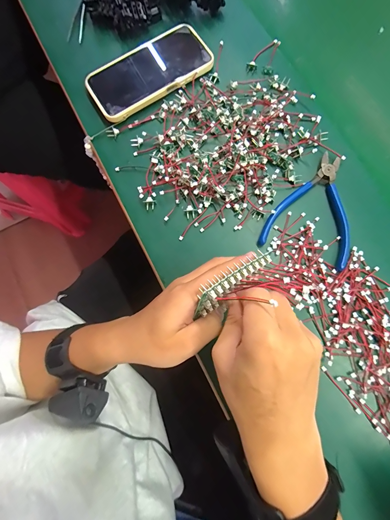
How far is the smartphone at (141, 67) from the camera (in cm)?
35.8
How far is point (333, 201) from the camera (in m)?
0.317
